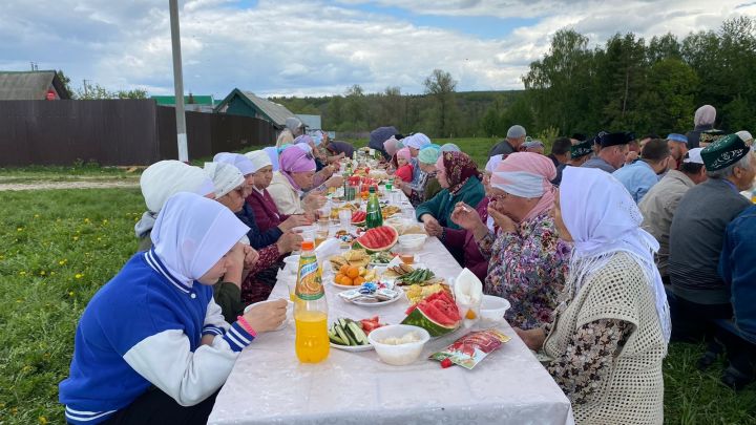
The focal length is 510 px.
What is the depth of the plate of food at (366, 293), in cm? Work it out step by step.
Edges: (338, 296), (402, 291)
True size ≈ 30.4 cm
Size in pixels = √((402 - 338)² + (296 - 291)²) = 64 px
Depth = focal length · true size / size in pixels = 510 · 30.4 / 64 = 242.2 cm
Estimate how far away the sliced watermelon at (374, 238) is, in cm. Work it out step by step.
Edges: (357, 243), (397, 232)
True size ≈ 29.0 cm
Size in pixels = √((397 - 357)² + (243 - 232)²) = 41 px
Depth = focal length · true size / size in pixels = 510 · 29.0 / 41 = 360.7 cm
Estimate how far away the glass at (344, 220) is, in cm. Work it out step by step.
Edges: (346, 207), (346, 230)
True size ≈ 21.6 cm
Size in pixels = 230 - 207 = 23 px
Depth = focal length · true size / size in pixels = 510 · 21.6 / 23 = 479.0 cm
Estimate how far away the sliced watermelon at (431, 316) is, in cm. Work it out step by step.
Edges: (402, 323), (452, 295)
True size ≈ 21.6 cm
Size in pixels = √((452 - 402)² + (323 - 295)²) = 57 px
Depth = focal length · true size / size in pixels = 510 · 21.6 / 57 = 193.3 cm
